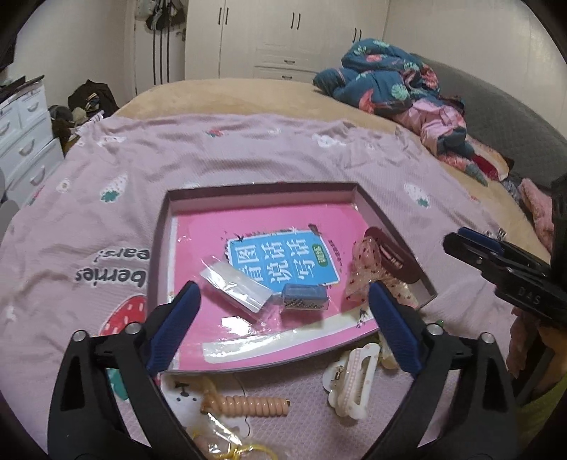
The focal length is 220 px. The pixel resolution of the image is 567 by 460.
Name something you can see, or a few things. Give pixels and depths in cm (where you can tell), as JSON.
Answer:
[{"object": "white wardrobe", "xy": [284, 35]}, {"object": "peach coil tie", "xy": [248, 403]}, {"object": "bed", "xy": [227, 96], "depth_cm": 84.0}, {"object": "small blue case", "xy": [305, 296], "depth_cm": 19.5}, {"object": "blue label", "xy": [284, 260], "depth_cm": 25.9}, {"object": "box", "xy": [262, 189], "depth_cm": 31.4}]

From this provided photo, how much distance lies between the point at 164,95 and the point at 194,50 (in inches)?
60.57

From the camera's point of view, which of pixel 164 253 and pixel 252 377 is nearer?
pixel 252 377

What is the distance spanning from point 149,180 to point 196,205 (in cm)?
11.7

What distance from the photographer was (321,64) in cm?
209.5

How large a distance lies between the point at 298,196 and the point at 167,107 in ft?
2.405

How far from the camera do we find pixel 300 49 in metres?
1.916

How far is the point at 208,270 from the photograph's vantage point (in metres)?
0.211

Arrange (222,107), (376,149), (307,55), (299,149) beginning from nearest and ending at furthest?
(299,149)
(376,149)
(222,107)
(307,55)

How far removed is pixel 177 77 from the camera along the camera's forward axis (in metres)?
2.244

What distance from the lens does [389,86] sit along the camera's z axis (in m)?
0.880

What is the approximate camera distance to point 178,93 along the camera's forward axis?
34.10 inches

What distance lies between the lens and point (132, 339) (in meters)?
0.057

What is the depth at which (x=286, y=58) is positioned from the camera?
1.988 metres

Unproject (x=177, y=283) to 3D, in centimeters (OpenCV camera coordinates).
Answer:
(-11.7, 6.4, 21.5)

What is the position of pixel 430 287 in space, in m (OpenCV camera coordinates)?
(0.182, 0.076, 0.219)

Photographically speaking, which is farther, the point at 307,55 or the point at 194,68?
the point at 307,55

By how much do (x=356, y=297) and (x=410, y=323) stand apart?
5.86 inches
